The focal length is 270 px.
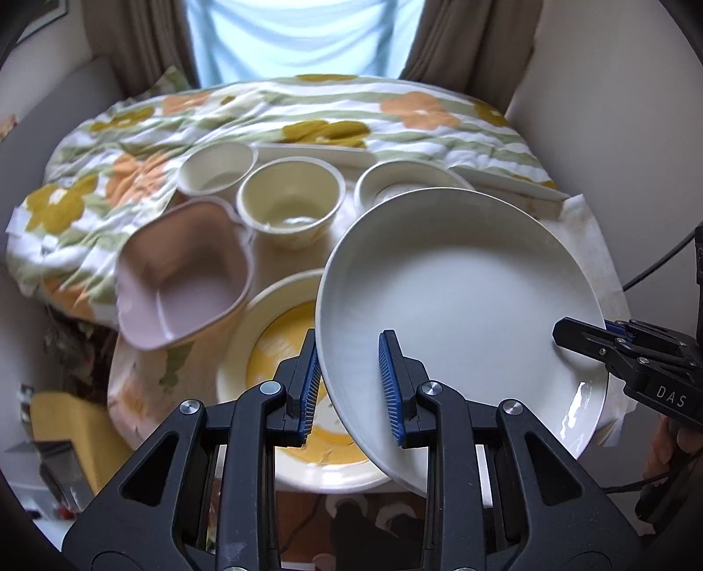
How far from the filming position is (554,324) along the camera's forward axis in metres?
0.141

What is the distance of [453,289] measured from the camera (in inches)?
5.97

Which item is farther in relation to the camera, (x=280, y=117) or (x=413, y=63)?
(x=413, y=63)

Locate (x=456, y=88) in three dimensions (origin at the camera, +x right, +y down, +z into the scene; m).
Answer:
(0.535, -0.924, 1.077)

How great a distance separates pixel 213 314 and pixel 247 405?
0.697 ft

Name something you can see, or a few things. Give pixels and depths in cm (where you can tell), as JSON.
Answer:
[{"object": "floral quilt", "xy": [132, 132]}, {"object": "pink square bowl", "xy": [185, 272], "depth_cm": 27.0}, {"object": "large plain white plate", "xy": [462, 299], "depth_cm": 14.9}]

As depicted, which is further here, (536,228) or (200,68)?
(200,68)

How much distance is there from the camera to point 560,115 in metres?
0.718

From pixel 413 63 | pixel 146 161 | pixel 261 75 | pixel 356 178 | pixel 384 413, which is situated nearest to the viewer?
pixel 384 413

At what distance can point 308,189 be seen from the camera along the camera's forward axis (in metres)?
0.315

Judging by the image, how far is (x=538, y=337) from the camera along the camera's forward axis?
139mm

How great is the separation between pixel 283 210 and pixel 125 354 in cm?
25.6

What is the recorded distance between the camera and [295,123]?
73.3cm

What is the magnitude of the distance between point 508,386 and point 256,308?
0.669 feet

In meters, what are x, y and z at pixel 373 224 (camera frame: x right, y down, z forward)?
(0.012, -0.024, 0.145)

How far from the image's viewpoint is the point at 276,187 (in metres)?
0.302

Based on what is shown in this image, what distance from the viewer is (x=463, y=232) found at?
166mm

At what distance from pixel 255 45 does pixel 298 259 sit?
1.375 meters
